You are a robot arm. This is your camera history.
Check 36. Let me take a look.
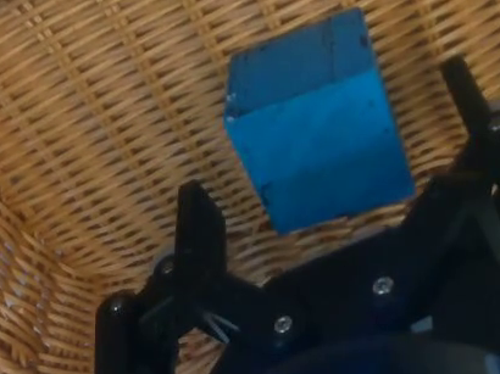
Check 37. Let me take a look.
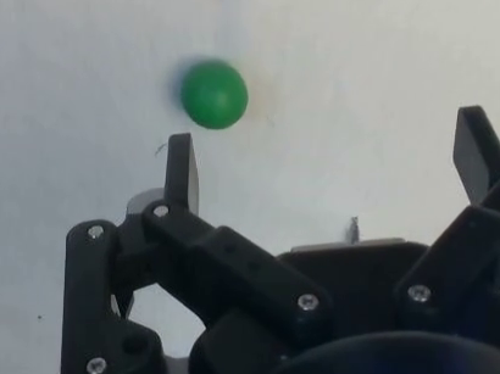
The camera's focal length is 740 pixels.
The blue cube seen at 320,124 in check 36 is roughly 49mm across.
